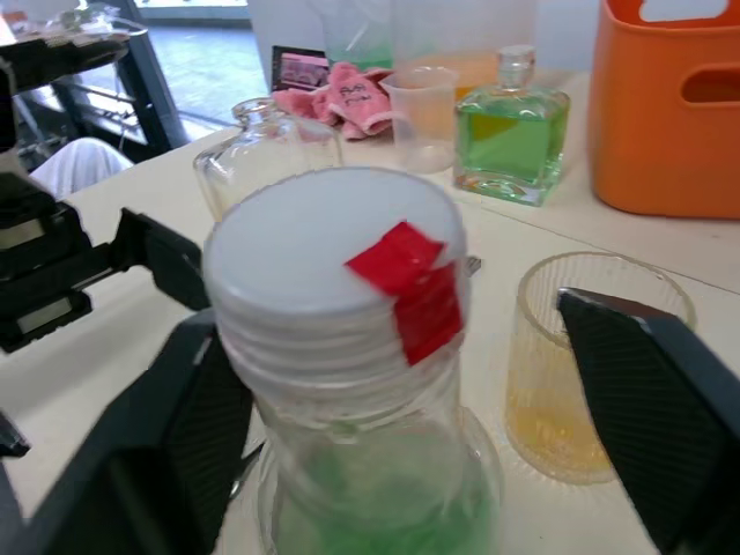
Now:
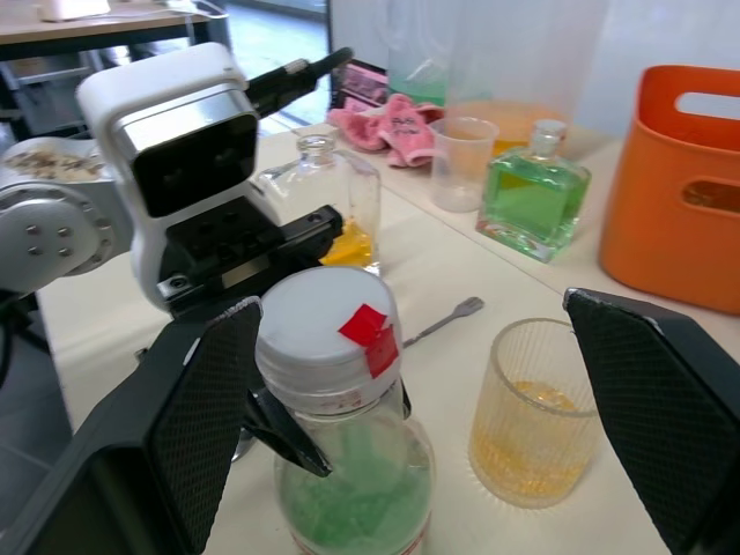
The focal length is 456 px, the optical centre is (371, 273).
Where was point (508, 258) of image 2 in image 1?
[496, 209]
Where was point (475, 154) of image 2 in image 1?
[437, 107]
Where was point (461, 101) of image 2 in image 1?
[410, 59]
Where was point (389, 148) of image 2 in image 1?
[342, 122]
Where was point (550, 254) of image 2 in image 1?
[541, 197]
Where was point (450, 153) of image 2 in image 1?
[409, 112]
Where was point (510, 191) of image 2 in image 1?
[484, 134]
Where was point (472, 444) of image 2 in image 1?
[509, 421]
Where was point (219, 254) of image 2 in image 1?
moved
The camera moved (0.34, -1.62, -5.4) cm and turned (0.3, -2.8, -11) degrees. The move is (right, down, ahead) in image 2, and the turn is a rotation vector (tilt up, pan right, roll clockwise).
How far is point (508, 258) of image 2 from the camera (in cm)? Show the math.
Match in image 1: (496, 209)
Lens distortion: small
Without the rotation = (496, 209) rotated by (-0.3, 2.8, 11) degrees = (530, 238)
Shift in x = 530 - 508 = 22 px
Pixels from centre = 530 - 371 = 159 px
Depth = (focal length * move right - pixels from centre * move ahead) / shift = (456 * 0.34 - 159 * (-5.4)) / 22 = (155.04 - (-858.6)) / 22 = 1013.64 / 22 = 46.1 cm
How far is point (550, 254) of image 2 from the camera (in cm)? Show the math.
Match in image 1: (541, 197)
Lens distortion: small
Without the rotation = (541, 197) rotated by (-0.3, 2.8, 11) degrees = (578, 235)
Shift in x = 578 - 550 = 28 px
Pixels from centre = 578 - 371 = 207 px
Depth = (focal length * move right - pixels from centre * move ahead) / shift = (456 * 0.34 - 207 * (-5.4)) / 28 = (155.04 - (-1117.8)) / 28 = 1272.84 / 28 = 45.5 cm
